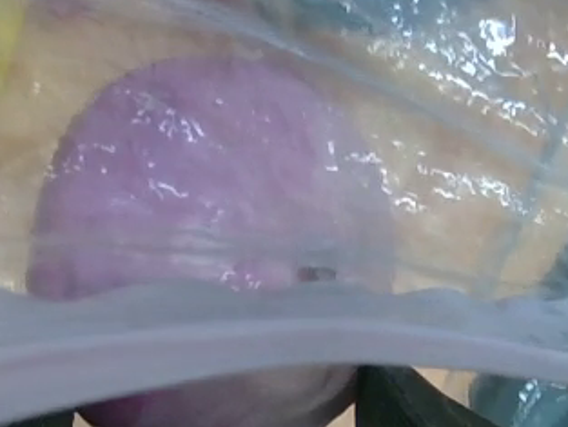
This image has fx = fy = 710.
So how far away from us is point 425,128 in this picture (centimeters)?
Maybe 27.1 cm.

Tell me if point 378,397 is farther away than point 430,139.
no

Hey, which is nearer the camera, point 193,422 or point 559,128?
Pretty sure it's point 193,422.

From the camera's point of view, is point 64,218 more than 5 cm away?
yes

